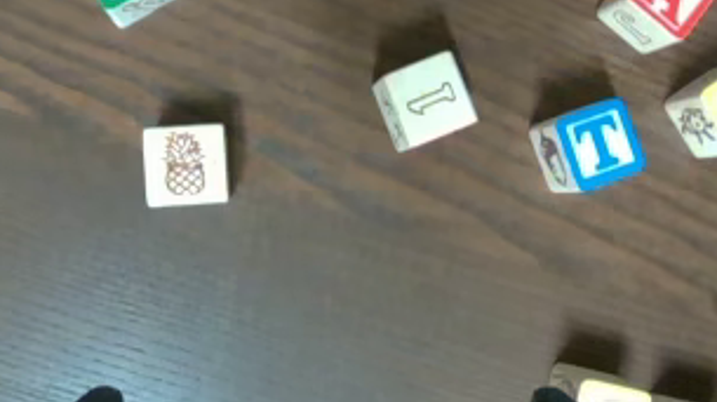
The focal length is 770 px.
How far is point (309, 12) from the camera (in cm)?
32.6
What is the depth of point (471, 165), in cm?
32.9
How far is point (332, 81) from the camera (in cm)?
32.6
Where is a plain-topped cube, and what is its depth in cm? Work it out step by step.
Pixel: (419, 92)
Edge pixels: (383, 117), (464, 86)
Apparent size = √((464 − 383)² + (117 − 86)²) = 87 px
Physical size ≈ 3.4 cm
Depth = focal length × physical size ÷ apparent size = 770 × 3.4 ÷ 87 = 30.1 cm
